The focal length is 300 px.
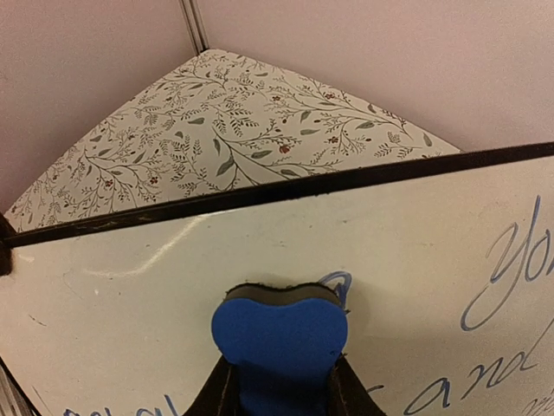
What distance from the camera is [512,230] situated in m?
0.090

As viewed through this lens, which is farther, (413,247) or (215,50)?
(215,50)

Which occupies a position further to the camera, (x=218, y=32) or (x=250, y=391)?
(x=218, y=32)

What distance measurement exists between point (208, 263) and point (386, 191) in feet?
0.199

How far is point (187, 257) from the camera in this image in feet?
0.303

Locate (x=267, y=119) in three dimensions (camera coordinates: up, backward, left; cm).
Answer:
(14.1, -46.3, 1.9)

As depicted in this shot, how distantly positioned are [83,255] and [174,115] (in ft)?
1.527

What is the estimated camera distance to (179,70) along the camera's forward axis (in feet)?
1.968

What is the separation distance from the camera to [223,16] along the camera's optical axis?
55.5 cm

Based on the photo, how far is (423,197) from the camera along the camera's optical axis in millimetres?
88

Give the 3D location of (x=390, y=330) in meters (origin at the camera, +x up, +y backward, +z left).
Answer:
(-0.046, -0.099, -0.042)

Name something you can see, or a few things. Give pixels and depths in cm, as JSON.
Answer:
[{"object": "blue eraser", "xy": [279, 334], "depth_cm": 7.7}]

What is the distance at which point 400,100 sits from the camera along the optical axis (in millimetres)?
435

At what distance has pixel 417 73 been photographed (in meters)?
0.376

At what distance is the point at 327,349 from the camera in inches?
2.99

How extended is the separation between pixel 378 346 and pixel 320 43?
494 mm

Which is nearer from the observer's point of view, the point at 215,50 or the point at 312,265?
the point at 312,265

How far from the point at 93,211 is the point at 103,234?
0.386m
